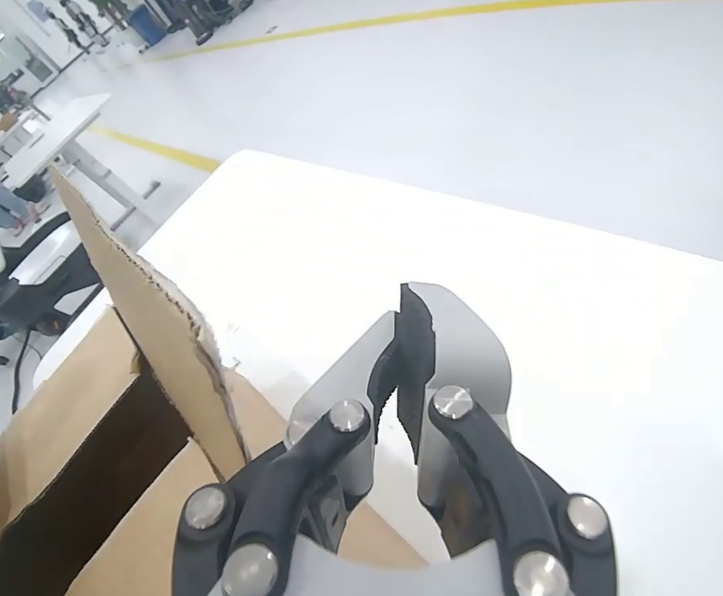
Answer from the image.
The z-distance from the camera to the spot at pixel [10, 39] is 5217 millimetres.
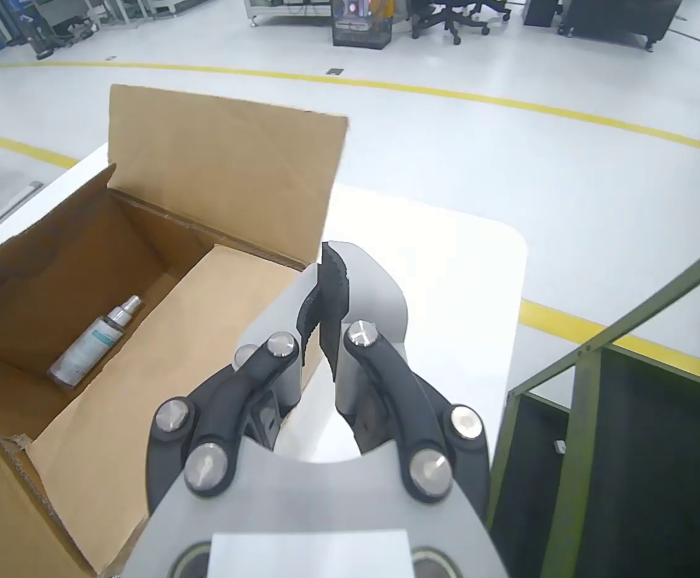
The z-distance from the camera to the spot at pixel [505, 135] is 1625 millimetres.
